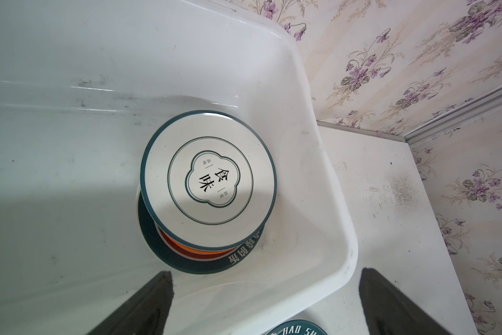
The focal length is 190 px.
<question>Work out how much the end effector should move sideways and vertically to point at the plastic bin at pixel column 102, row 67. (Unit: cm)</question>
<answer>left by 21.0, then up by 8.6</answer>
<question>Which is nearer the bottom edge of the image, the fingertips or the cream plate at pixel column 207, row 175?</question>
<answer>the fingertips</answer>
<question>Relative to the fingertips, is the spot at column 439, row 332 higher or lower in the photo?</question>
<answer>lower</answer>
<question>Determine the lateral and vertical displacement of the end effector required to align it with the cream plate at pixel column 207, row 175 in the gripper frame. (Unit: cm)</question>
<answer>left by 8.4, then down by 3.9</answer>
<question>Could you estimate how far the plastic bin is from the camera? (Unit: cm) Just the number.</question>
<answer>24.4</answer>
